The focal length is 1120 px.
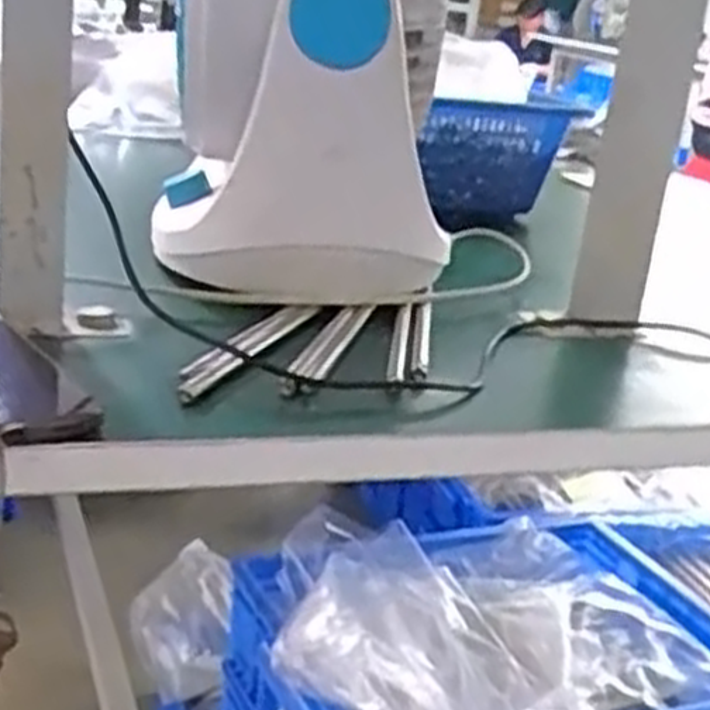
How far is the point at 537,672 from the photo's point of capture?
3.083 ft

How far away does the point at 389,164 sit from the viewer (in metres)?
0.605

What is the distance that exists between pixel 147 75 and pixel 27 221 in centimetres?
73.1

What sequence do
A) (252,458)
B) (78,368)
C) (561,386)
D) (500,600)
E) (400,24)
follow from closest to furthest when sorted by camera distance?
(252,458) → (78,368) → (400,24) → (561,386) → (500,600)

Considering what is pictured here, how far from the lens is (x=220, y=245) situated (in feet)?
2.036

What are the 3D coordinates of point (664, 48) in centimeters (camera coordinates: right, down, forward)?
(16.3, -16.2, 59.4)

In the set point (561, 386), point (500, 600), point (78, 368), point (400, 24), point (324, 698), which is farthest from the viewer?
point (500, 600)

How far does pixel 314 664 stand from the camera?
0.824 metres

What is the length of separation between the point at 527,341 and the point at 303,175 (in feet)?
0.505

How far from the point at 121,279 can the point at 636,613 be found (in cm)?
66.3

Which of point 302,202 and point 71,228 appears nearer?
point 71,228

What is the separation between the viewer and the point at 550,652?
956 millimetres

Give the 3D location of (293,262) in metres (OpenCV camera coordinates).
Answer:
(-0.033, -0.050, 0.610)

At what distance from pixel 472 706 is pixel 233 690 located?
0.987ft

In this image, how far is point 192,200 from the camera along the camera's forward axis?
671 millimetres

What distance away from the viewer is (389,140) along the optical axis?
59.4cm

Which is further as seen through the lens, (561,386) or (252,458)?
(561,386)

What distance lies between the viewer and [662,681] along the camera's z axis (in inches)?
38.43

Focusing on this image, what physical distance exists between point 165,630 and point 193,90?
0.930 metres

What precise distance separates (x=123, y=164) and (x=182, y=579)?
1.854 feet

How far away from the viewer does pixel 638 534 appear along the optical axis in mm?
1635

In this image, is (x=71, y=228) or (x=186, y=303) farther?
(x=186, y=303)

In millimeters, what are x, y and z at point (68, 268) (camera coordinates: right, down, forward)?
(-141, -43, 546)
